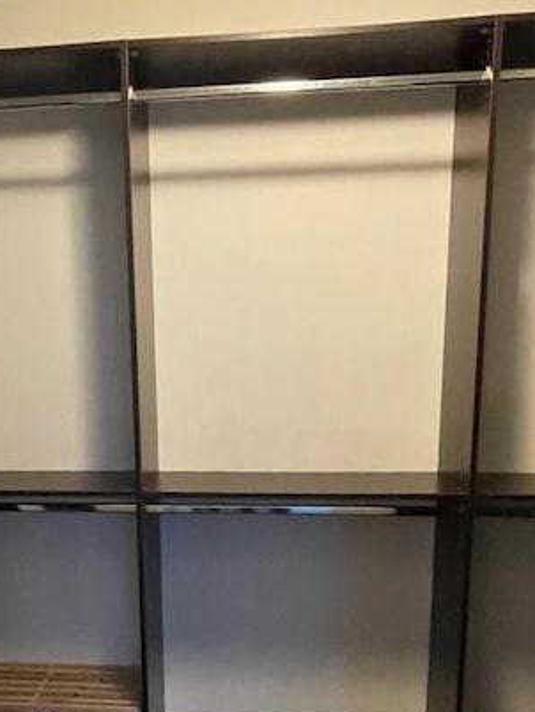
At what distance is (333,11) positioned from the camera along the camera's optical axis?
81.7 inches

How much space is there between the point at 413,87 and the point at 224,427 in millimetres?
1084

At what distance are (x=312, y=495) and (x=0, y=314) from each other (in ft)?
3.70

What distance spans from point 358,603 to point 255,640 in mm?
370

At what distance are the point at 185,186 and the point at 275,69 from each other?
401 mm

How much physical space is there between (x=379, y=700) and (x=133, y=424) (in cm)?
128

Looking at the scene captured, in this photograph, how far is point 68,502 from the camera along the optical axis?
182cm

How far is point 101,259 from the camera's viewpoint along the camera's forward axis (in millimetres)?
2105

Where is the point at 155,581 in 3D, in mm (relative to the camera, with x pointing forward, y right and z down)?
(1989, -351, 706)

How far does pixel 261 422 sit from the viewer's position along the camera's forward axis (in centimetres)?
214

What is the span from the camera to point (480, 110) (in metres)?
1.88

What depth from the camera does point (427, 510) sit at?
6.16ft

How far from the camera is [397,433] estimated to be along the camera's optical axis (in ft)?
7.01

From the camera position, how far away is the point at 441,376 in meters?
2.12

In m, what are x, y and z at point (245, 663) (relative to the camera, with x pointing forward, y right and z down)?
(2.18, -0.08, 1.06)

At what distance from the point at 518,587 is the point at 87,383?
1526 millimetres

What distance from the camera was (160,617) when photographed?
2093 mm

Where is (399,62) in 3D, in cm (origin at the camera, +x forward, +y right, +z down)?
(195, 33, -75)
